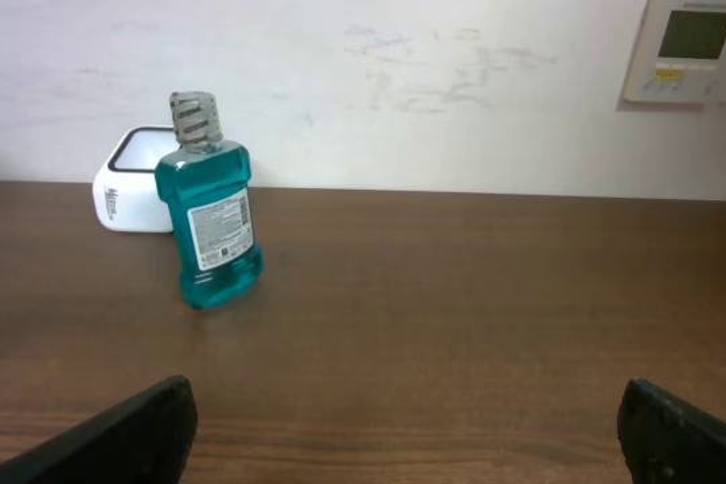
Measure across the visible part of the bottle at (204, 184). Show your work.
True size ≈ 17.5 cm
Edges: (192, 93), (220, 302)
Apparent size = √((220 − 192)² + (302 − 93)²) = 211 px
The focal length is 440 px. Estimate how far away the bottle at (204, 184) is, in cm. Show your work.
Distance = focal length × true size / apparent size = 440 × 17.5 / 211 = 36.5 cm
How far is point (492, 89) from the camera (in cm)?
56.7
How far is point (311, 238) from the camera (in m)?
0.502
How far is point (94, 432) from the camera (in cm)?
6.7
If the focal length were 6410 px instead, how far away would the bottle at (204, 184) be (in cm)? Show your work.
Distance = focal length × true size / apparent size = 6410 × 17.5 / 211 = 531.6 cm
